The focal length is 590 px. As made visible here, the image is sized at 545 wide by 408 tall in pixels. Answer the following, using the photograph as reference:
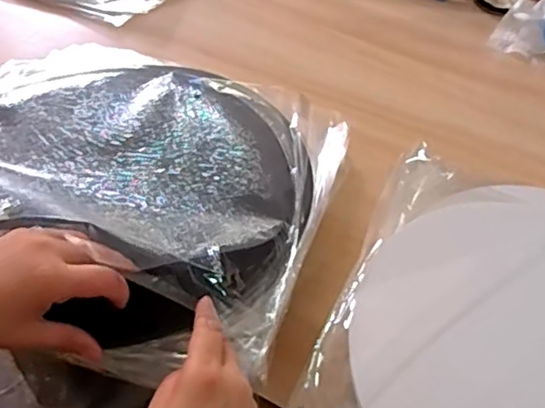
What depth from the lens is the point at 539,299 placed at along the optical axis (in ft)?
1.567

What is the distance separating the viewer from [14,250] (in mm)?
370

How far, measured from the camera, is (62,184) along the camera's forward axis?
489mm

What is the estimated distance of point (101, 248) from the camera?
0.397 metres

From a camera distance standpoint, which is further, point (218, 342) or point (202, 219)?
point (202, 219)

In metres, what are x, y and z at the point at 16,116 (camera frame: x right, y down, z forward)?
(-0.232, -0.081, 0.540)

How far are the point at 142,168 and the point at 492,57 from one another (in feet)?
1.673

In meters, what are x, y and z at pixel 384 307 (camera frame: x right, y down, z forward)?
(0.090, 0.082, 0.471)

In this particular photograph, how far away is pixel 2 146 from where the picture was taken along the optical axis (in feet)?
1.683

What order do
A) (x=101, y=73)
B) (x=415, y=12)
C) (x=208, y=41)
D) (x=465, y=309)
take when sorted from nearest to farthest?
(x=465, y=309) → (x=101, y=73) → (x=208, y=41) → (x=415, y=12)

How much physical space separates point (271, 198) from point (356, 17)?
41.9cm

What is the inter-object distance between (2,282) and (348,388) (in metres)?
0.237

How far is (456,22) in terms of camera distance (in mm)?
811

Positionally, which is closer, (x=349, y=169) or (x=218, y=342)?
(x=218, y=342)

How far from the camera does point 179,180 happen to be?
50.8cm

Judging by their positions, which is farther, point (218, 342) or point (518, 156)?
point (518, 156)

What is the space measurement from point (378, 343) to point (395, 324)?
2.3cm

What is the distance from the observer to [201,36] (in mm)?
734

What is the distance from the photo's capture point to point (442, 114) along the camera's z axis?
69.3 centimetres

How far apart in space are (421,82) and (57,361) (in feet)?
1.723

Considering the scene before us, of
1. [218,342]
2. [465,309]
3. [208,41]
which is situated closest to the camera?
[218,342]

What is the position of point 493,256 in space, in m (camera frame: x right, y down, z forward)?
(0.189, 0.044, 0.500)

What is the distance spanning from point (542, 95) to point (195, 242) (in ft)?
1.678
